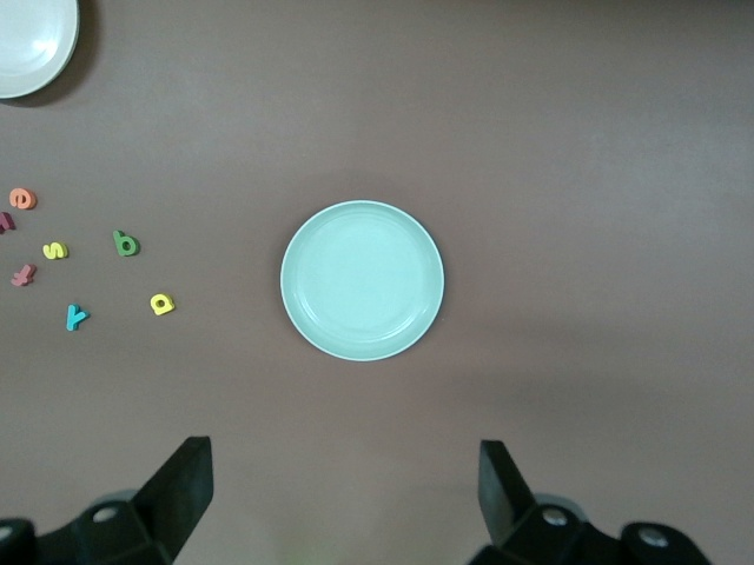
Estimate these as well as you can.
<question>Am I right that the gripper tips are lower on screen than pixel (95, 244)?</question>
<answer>Yes.</answer>
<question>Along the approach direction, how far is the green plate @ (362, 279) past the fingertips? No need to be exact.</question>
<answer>Approximately 42 centimetres.</answer>
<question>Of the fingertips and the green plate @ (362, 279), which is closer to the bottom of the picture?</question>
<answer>The fingertips.</answer>
